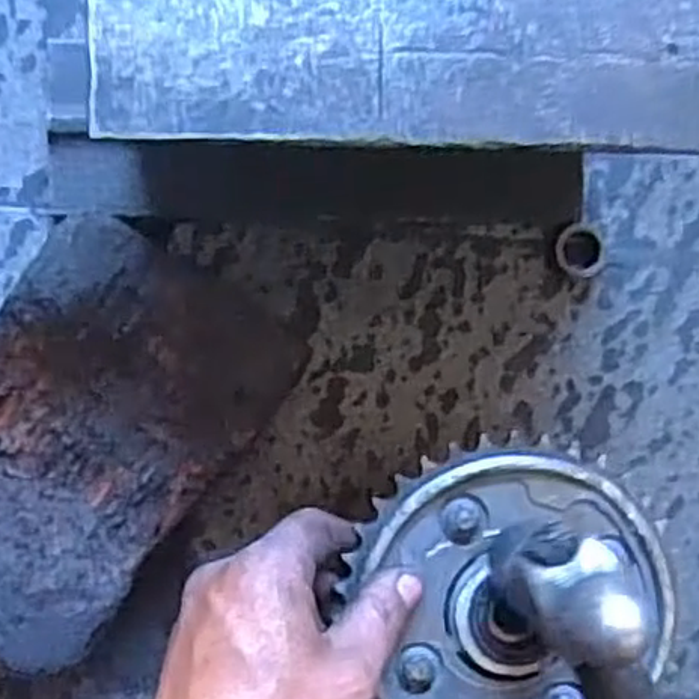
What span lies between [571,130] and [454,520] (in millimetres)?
160

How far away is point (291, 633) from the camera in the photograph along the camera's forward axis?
33.8 cm

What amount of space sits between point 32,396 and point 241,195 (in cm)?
12.6

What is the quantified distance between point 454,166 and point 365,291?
0.068 m

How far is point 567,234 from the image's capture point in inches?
18.15

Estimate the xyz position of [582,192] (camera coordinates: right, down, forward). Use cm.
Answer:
(10.6, -7.0, 46.6)

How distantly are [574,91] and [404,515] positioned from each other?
0.171 m

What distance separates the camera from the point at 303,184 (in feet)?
1.491

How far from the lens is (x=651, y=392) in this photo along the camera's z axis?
469mm

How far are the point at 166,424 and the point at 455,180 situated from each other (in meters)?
0.171

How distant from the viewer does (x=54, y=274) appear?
39.0 cm

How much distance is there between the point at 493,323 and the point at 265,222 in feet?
0.371

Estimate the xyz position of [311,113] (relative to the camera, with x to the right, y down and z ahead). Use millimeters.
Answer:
(-12, -70, 312)

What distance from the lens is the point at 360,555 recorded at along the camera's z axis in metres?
0.398

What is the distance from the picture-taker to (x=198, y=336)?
0.397 metres

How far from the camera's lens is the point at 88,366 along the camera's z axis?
0.408 m

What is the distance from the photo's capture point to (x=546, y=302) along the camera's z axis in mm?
467

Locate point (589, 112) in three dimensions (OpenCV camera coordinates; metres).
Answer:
(0.074, -0.072, 0.320)
